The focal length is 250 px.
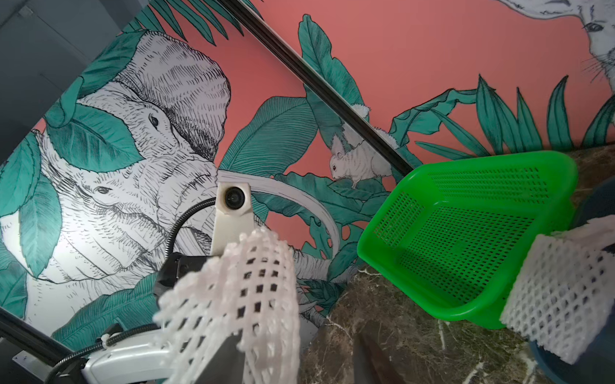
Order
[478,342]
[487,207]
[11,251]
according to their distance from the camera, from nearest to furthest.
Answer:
[478,342]
[487,207]
[11,251]

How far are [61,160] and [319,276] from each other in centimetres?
76.6

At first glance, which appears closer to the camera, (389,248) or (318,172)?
(389,248)

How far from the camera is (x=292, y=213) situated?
76.1 centimetres

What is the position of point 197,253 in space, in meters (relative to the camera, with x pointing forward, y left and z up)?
(0.694, 0.323, -0.167)

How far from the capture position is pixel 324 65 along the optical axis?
72.2cm

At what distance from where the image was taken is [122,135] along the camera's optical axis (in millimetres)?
642

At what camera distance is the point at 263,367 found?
0.092 m

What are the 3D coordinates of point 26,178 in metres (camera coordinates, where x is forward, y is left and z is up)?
(0.587, 0.709, 0.031)

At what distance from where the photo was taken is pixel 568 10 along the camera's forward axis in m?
0.342

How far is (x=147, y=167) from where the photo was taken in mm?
658

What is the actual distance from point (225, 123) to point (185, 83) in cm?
14.6

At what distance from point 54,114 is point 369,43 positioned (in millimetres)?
791

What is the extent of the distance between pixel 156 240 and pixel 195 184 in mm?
179

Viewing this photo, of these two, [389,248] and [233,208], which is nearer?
[233,208]

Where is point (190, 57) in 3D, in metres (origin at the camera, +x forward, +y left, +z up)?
(0.693, 0.332, 0.352)

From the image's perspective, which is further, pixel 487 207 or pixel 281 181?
pixel 281 181

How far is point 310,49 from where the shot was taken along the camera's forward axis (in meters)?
0.704

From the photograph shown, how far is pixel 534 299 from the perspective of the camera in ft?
0.830

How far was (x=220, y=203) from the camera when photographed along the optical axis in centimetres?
22.9

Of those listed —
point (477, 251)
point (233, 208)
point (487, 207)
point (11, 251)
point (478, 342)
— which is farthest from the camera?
point (11, 251)

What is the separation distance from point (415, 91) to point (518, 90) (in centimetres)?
19.1

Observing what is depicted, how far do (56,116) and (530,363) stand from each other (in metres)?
1.026
